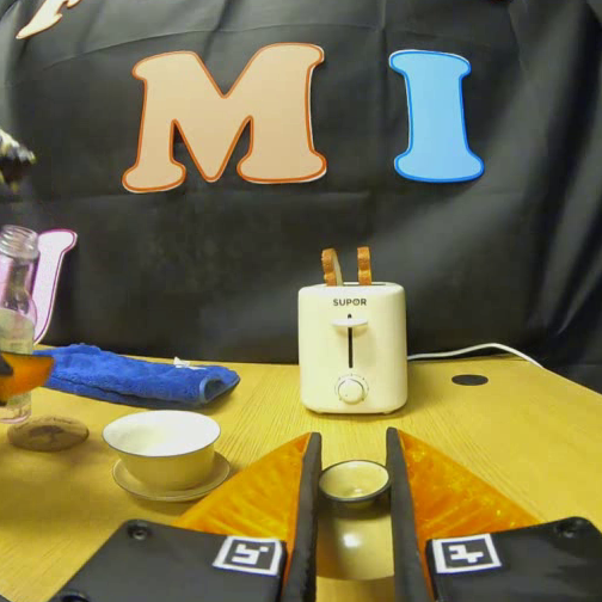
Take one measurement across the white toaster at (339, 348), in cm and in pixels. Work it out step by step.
Actual size ≈ 13.1 cm
Opposite edges: (298, 350), (404, 347)
Size in pixels = √((404 − 298)² + (350 − 347)²) = 106 px
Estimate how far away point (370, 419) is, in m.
0.430
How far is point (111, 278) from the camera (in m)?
0.699
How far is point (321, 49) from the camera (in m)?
0.667
